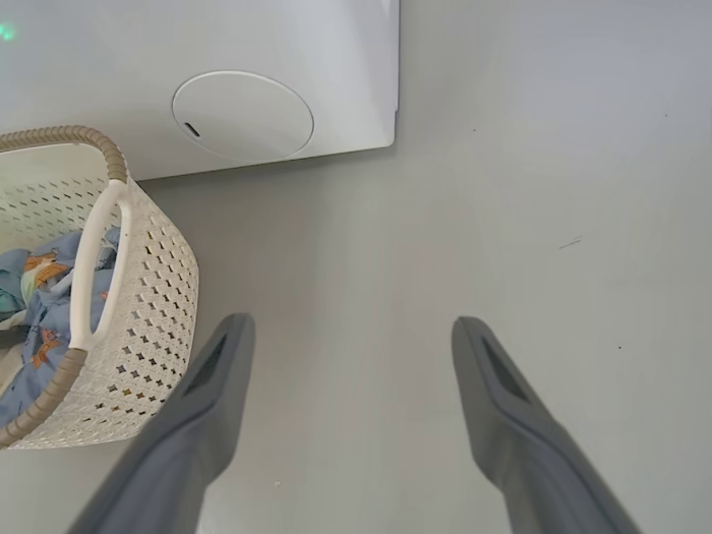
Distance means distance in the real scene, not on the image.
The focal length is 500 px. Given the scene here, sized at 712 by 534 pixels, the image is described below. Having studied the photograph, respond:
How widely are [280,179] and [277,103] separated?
0.095 meters

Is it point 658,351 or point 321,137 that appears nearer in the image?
point 658,351

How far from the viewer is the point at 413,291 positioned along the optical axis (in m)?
0.375

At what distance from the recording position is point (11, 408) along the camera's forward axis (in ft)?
1.136

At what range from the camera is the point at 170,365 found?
0.364 m

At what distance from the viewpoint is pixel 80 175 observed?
37.7 cm

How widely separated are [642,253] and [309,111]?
0.836 ft

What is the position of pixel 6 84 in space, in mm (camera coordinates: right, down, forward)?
(-252, -131, 338)

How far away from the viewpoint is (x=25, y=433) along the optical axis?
0.808 ft

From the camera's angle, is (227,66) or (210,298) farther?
(210,298)

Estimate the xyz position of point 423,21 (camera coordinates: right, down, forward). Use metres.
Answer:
(0.065, -0.234, 0.465)

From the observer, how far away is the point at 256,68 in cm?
32.5

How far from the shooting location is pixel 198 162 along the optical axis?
17.19 inches

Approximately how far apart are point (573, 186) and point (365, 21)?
0.634ft

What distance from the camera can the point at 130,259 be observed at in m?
0.302

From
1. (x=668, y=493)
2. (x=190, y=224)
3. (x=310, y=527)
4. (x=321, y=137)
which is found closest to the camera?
(x=668, y=493)

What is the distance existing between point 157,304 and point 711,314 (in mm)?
363

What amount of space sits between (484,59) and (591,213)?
0.558ft

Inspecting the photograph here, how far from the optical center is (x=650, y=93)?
1.256 ft

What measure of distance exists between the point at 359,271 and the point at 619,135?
0.222 m

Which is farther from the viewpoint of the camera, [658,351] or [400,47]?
[400,47]

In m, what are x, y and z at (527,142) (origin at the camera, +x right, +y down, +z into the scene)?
(0.136, -0.098, 0.394)

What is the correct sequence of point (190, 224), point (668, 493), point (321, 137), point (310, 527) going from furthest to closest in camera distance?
point (190, 224)
point (321, 137)
point (310, 527)
point (668, 493)
